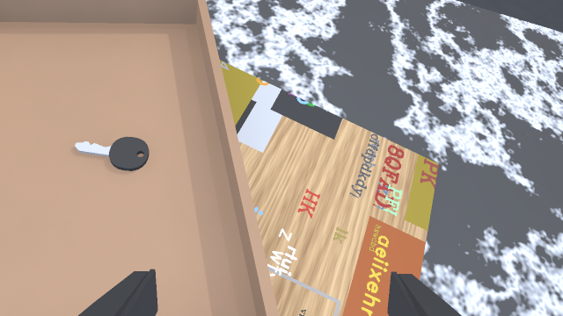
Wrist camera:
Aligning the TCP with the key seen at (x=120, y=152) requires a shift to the left.
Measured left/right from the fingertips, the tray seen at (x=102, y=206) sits 9.1 centimetres left.
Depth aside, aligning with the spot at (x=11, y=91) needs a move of 15.3 centimetres left and 5.2 centimetres up.
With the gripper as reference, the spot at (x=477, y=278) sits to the right.
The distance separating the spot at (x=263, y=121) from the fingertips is 15.4 centimetres.
